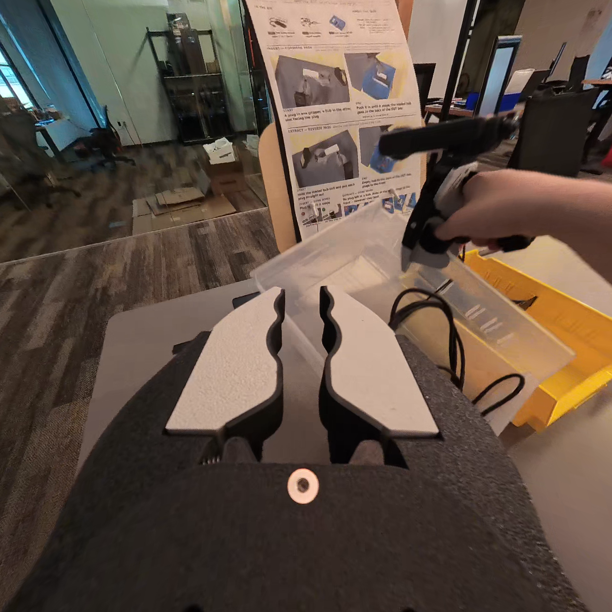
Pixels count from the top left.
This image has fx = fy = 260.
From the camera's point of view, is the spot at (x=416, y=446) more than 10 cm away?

no

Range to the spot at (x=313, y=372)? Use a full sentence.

The range from the camera to the spot at (x=313, y=372) is 46.2 cm.

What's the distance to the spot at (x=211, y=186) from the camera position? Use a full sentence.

The spot at (x=211, y=186) is at a depth of 316.9 cm.

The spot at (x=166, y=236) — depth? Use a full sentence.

The image puts the spot at (x=166, y=236) at a depth of 247.1 cm.

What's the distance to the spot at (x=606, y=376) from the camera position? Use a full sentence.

The estimated depth of the spot at (x=606, y=376) from the camera is 37.9 cm.

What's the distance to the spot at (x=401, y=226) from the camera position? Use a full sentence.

In camera coordinates, the spot at (x=401, y=226) has a depth of 34.8 cm.

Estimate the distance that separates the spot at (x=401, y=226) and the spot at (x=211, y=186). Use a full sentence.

A string stretched from the spot at (x=401, y=226) to the spot at (x=211, y=186) would measure 339.0 cm.

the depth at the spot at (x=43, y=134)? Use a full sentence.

The distance between the lens and the spot at (x=43, y=134) is 378.6 cm.

